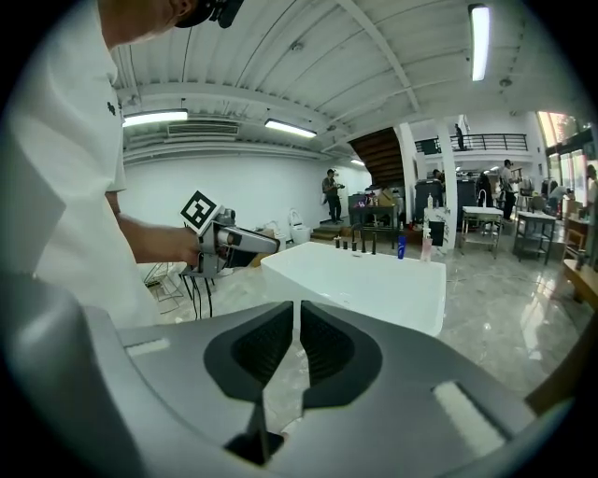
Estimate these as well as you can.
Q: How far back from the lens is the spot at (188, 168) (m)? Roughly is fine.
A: Approximately 2.38 meters.
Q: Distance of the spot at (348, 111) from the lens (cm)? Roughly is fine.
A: That's 199 centimeters.
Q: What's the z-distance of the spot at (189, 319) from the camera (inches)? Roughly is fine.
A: It's roughly 50 inches from the lens.
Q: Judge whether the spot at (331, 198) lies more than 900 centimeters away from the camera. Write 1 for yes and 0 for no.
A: 0
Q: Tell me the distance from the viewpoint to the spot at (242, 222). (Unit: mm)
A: Estimated at 3255 millimeters.
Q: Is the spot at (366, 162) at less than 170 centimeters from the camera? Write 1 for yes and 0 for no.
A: 0
